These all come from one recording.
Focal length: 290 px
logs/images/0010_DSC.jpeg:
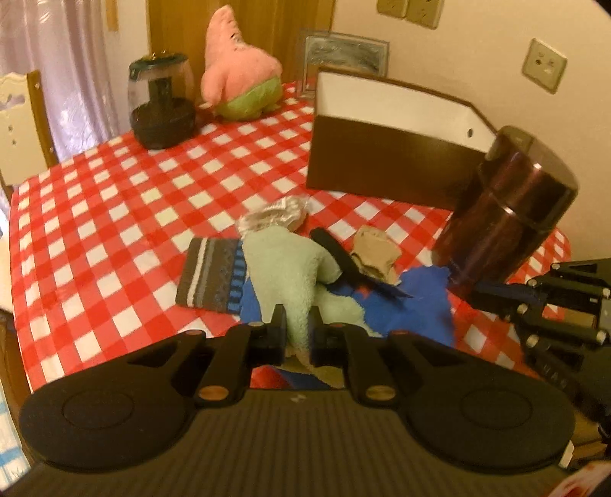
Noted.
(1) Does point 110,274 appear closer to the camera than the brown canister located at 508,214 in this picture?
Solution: no
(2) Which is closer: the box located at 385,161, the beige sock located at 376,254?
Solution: the beige sock
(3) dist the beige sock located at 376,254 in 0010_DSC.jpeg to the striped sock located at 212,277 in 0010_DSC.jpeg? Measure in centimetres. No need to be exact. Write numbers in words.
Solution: seventeen centimetres
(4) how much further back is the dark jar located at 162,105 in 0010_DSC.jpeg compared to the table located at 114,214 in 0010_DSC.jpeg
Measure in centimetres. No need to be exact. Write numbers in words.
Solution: seven centimetres
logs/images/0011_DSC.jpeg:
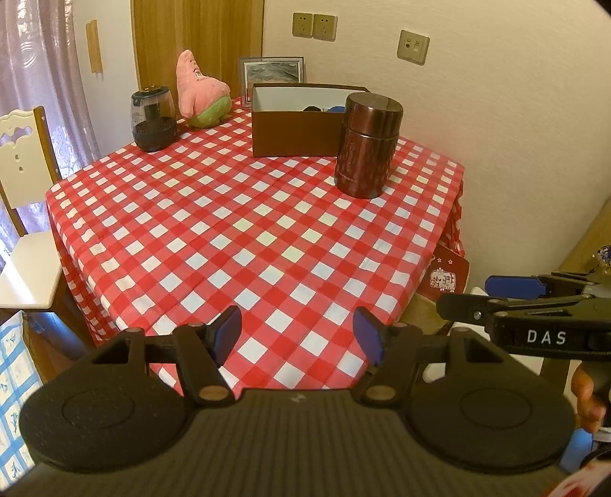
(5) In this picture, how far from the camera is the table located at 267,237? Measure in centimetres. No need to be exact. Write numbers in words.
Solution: forty-seven centimetres
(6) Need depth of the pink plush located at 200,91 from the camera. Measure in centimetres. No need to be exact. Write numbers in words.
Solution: sixty-seven centimetres
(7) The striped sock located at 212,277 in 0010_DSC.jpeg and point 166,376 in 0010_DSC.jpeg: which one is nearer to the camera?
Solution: point 166,376 in 0010_DSC.jpeg
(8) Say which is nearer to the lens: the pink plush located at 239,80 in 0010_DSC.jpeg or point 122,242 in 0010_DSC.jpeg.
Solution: point 122,242 in 0010_DSC.jpeg
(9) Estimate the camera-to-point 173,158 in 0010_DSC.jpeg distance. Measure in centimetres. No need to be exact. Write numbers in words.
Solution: forty-three centimetres
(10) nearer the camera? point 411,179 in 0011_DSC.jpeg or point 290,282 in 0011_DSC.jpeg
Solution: point 290,282 in 0011_DSC.jpeg
